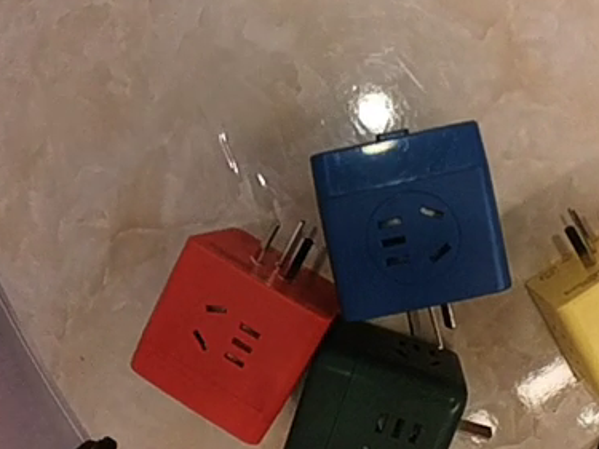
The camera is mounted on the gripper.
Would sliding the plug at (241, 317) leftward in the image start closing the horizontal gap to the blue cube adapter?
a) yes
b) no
b) no
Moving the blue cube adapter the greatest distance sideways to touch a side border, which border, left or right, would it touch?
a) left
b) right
a) left
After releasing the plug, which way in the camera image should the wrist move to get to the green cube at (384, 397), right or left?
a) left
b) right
b) right
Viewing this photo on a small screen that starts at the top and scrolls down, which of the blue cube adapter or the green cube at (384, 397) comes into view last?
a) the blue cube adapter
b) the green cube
b) the green cube
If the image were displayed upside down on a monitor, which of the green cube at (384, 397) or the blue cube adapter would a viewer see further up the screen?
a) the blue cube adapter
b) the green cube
b) the green cube
